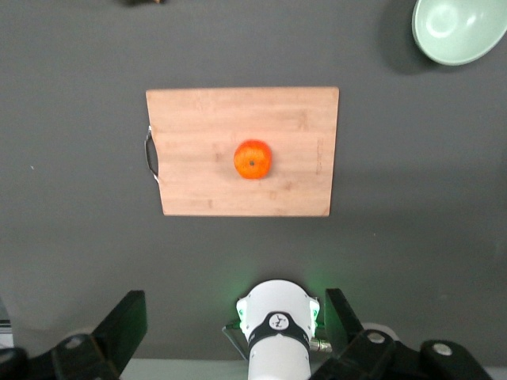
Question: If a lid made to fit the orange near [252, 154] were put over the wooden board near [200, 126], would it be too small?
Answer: yes

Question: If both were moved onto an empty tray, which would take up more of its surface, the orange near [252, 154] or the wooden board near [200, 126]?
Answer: the wooden board

